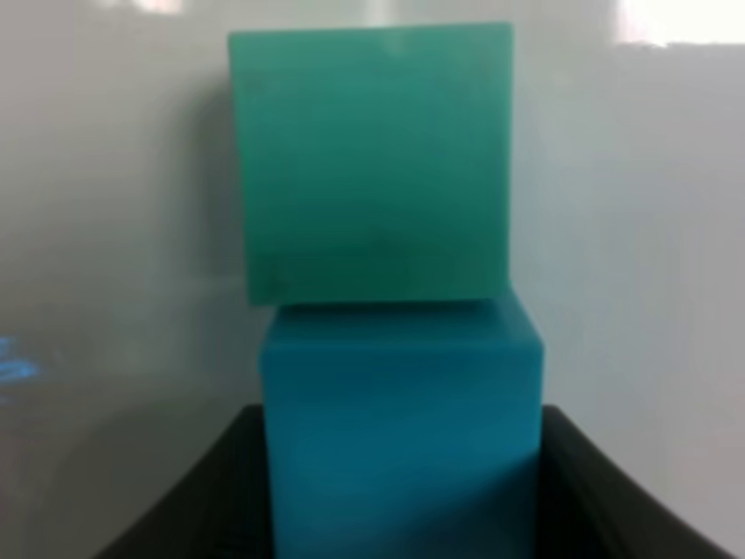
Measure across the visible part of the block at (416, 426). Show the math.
Actual span ≈ 4.0 cm
Endpoints: (267, 426), (539, 426)
Span in pixels = 539 - 267 = 272 px
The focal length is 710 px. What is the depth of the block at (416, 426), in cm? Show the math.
Depth = focal length × actual span / span in pixels = 710 × 4.0 / 272 = 10.4 cm
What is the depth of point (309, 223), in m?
0.105
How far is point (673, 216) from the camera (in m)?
0.145
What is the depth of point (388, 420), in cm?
10.4
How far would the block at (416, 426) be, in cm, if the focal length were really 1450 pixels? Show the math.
Depth = focal length × actual span / span in pixels = 1450 × 4.0 / 272 = 21.3 cm
